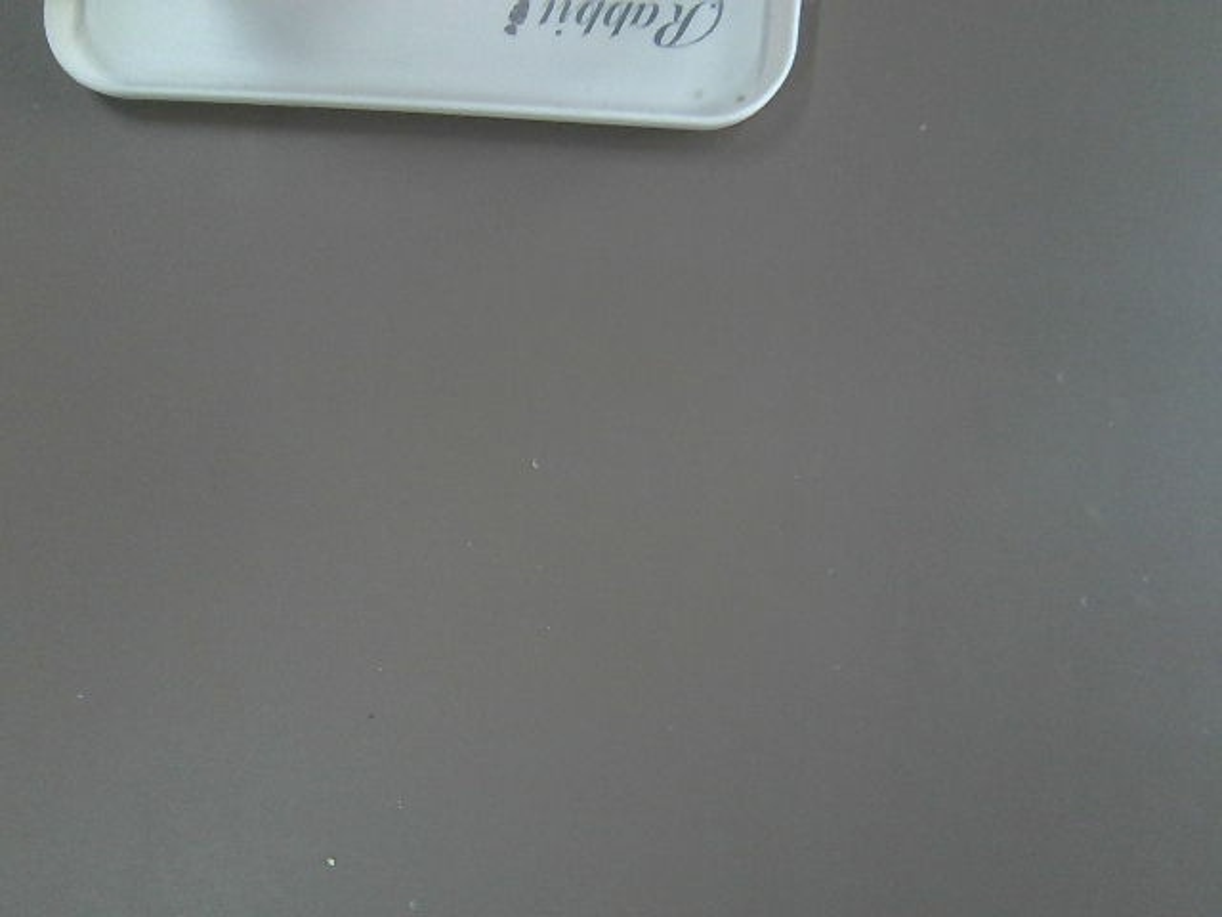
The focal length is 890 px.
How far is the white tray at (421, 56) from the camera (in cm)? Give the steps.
True size ≈ 30.2 cm
Opposite edges: (62, 64), (791, 64)
Size in the image = 791 − 62 = 729 px
Depth = focal length × true size ÷ size in the image = 890 × 30.2 ÷ 729 = 36.9 cm
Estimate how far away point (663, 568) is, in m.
0.356
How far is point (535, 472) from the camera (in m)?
0.360
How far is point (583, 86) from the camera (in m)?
0.359
